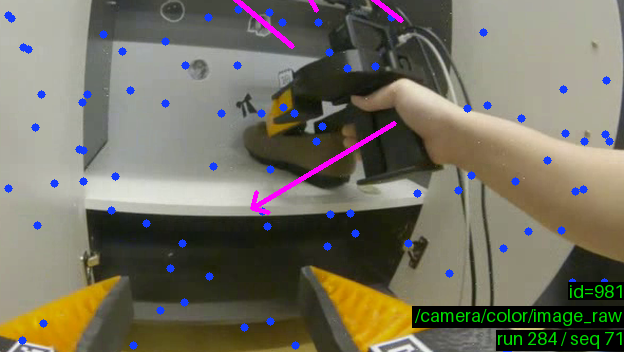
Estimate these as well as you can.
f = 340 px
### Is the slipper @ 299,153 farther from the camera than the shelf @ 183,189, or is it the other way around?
the slipper

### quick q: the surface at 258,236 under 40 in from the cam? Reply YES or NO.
YES

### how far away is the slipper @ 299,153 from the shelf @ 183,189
roughly 6.6 in

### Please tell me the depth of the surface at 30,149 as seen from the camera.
roughly 6.2 in

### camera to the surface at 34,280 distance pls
roughly 6.7 in

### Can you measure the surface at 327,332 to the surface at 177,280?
roughly 16.8 in

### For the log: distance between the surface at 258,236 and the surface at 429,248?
roughly 12.6 in

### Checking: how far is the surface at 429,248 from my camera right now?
roughly 19.4 in

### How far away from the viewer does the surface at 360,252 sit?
roughly 25.4 in

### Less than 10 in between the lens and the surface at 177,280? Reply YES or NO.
NO

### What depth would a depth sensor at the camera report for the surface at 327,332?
roughly 4.4 in

